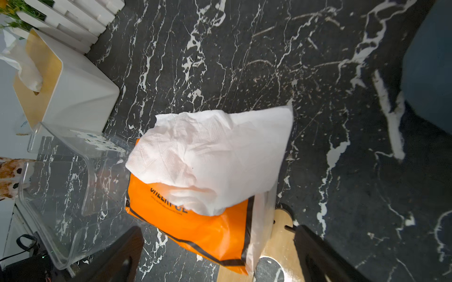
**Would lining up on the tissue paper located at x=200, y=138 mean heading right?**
No

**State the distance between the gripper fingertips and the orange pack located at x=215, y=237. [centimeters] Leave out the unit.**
3.6

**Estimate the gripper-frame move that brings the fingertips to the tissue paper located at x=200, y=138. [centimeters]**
left 1.8, then up 3.0, then forward 6.2

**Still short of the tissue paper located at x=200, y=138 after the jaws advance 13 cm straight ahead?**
No

